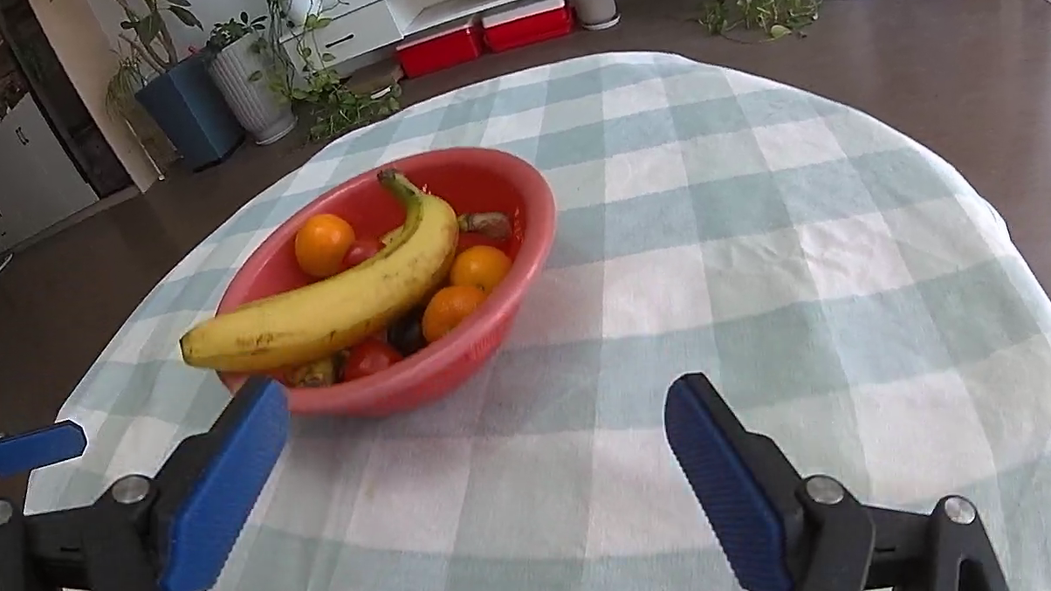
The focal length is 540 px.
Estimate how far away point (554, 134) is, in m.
0.416
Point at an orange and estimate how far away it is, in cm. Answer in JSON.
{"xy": [325, 237], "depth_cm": 30.9}
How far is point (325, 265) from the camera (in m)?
0.312
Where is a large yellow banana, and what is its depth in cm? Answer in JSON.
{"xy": [305, 324], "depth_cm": 22.6}
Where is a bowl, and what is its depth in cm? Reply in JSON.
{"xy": [470, 178], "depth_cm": 31.5}
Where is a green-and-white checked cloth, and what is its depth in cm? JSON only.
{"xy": [518, 532], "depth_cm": 18.3}
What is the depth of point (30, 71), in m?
2.352
